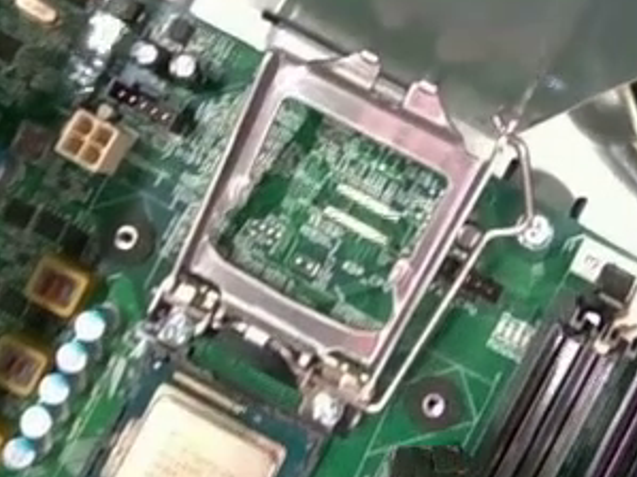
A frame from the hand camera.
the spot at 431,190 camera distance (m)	0.184
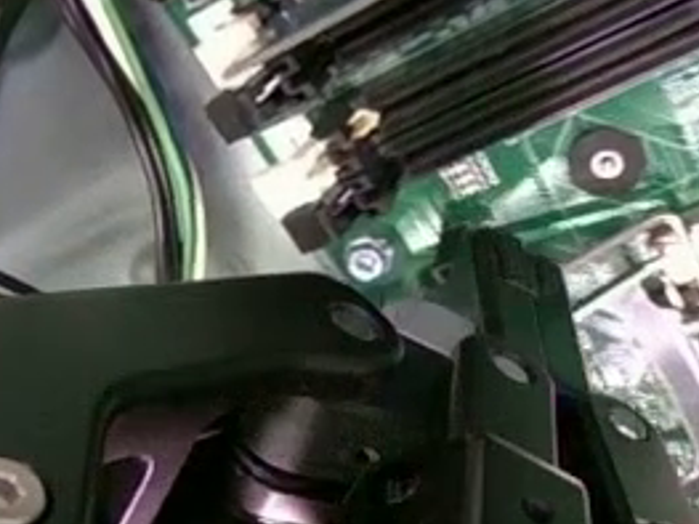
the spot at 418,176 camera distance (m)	0.172
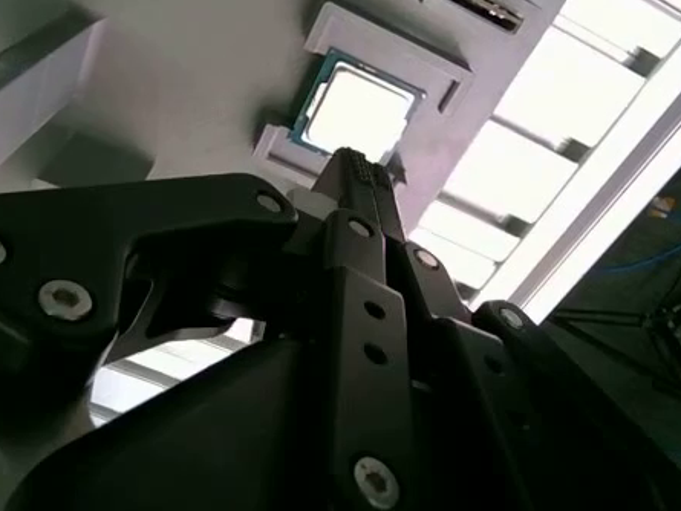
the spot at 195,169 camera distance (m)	0.239
